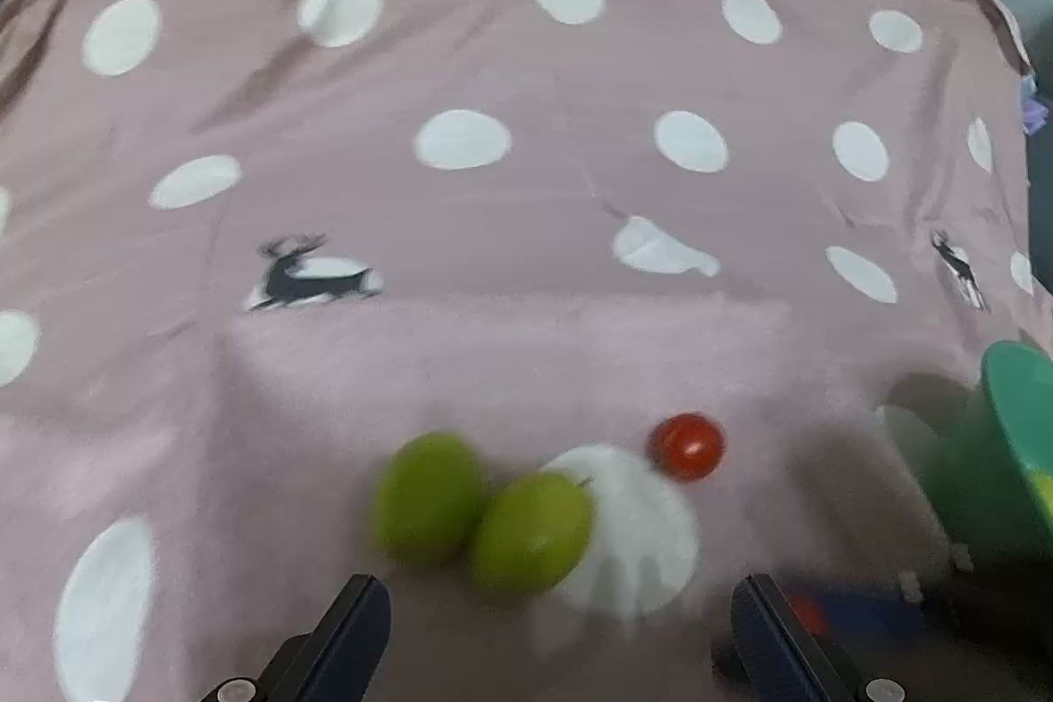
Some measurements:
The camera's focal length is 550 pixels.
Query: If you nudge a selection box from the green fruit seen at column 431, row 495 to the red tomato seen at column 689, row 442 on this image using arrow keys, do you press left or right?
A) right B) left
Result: A
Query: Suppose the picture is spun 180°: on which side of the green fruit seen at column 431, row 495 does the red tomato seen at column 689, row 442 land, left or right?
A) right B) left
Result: B
